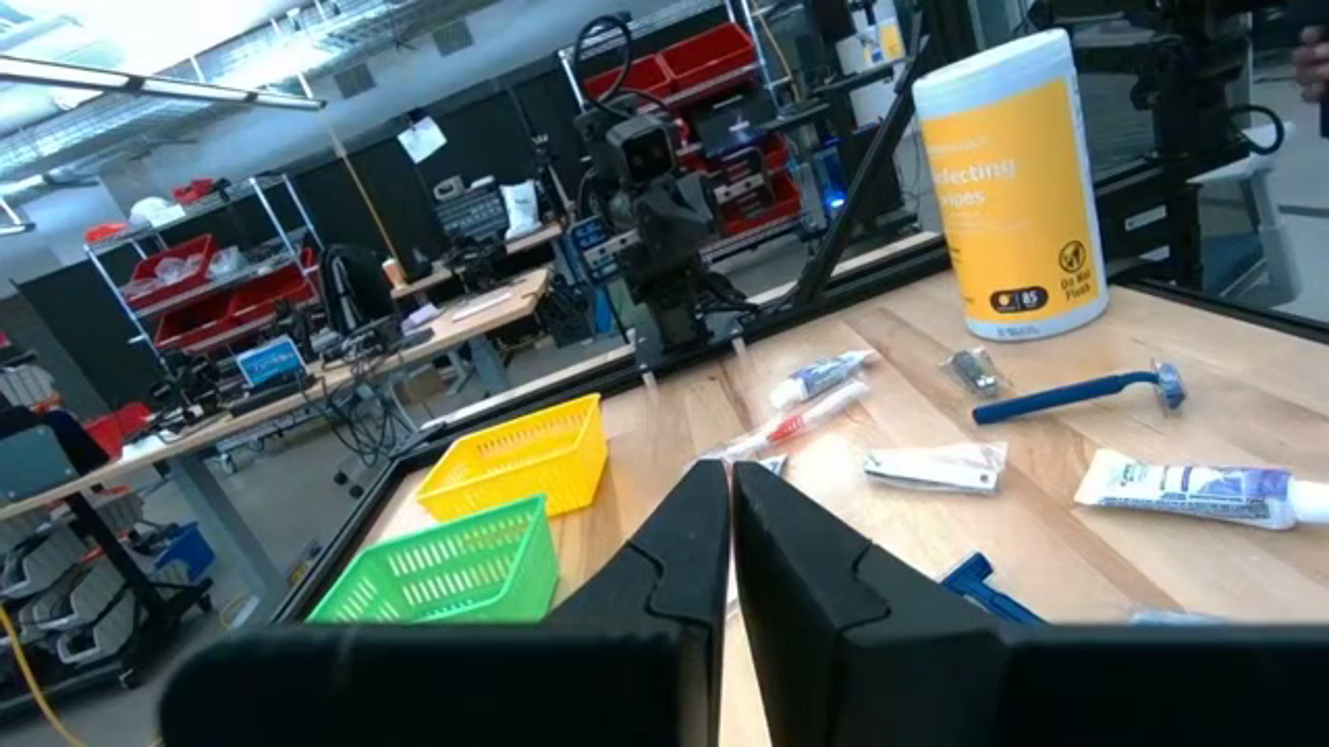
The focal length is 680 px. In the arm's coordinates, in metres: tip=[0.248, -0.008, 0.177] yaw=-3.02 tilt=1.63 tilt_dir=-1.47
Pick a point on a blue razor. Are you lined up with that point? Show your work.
Blue razor: pixel (1165, 380)
Going straight down, the gripper lands: below the picture
Offset right in the picture ≈ 0.235 m
Offset up in the picture ≈ 0.269 m
Picture right, in the arm's axes = (cos(yaw), sin(yaw)) = (cos(-3.02), sin(-3.02)) = (-0.993, -0.121)
Picture up, in the arm's axes = (-sin(yaw), cos(yaw)) = (0.121, -0.993)
Move = offset right × picture right + offset up × picture up = 0.235 × (-0.993, -0.121) + 0.269 × (0.121, -0.993) = (-0.201, -0.296) m
Goal = tip + move = (0.248, -0.008) + (-0.201, -0.296) = (0.047, -0.304) m
Distance to move = √((-0.201)² + (-0.296)²) = 0.358 m
Lined up (within 0.02 m)? 0.358 ≥ 0.02, so no
